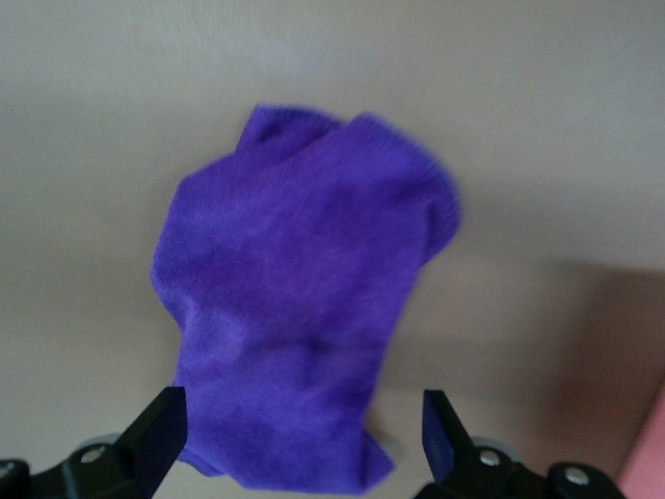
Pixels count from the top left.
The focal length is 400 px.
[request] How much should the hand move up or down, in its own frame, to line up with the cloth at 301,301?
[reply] 1.1 inches up
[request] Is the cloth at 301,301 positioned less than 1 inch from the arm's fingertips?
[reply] no
